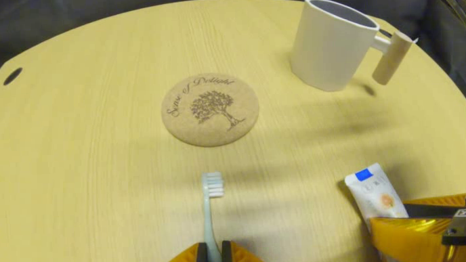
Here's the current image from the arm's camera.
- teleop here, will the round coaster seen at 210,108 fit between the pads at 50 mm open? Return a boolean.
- False
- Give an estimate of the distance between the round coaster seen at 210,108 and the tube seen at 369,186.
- 161 mm.
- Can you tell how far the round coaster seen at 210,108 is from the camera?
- 192 mm.
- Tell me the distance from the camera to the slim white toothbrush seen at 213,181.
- 166 mm.
